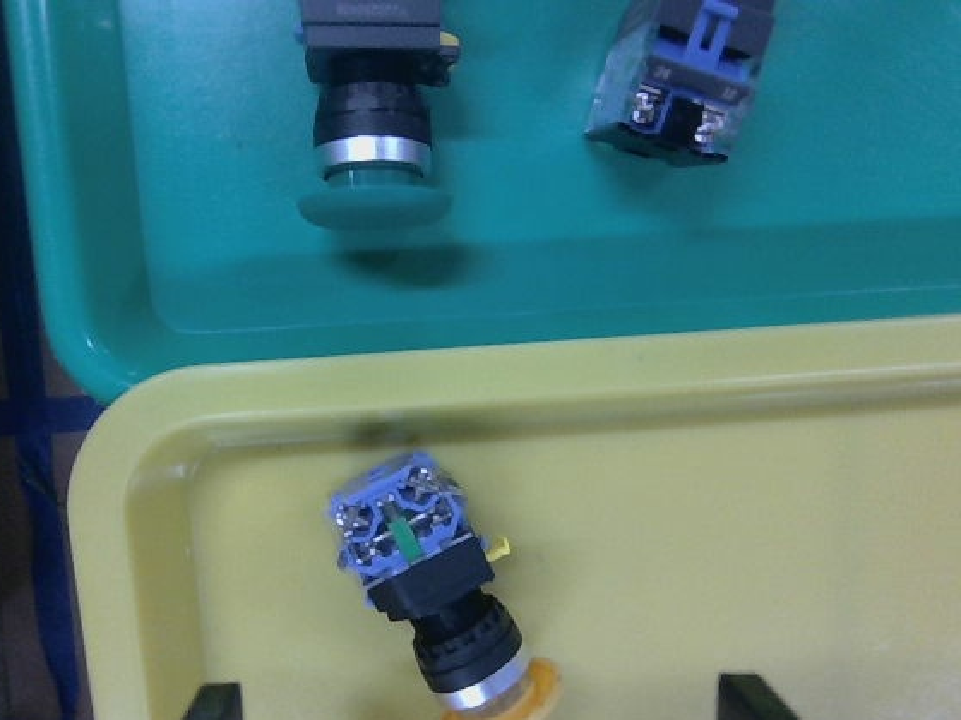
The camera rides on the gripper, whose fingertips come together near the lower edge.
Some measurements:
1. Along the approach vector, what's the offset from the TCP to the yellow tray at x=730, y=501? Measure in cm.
10.4 cm
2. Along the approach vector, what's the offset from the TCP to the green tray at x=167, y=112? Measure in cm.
8.3 cm
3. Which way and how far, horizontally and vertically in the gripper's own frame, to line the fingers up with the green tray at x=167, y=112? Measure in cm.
left 8.5 cm, then up 13.9 cm
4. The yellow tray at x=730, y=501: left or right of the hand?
right
